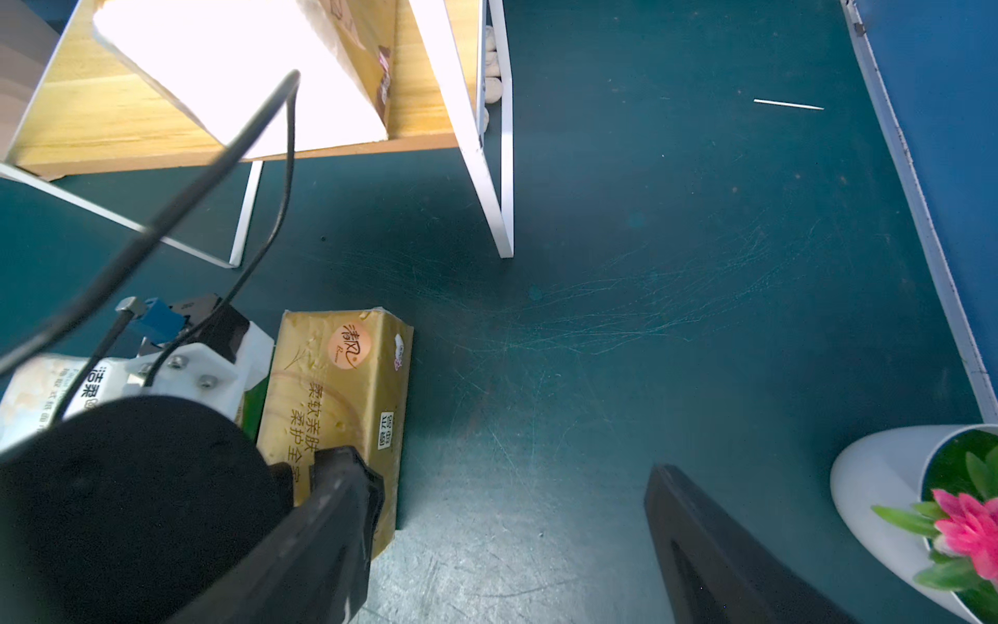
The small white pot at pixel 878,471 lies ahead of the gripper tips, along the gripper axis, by 0.089 m.
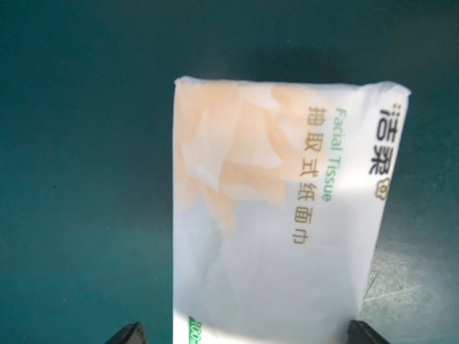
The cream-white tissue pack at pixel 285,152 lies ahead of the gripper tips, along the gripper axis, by 0.012 m.
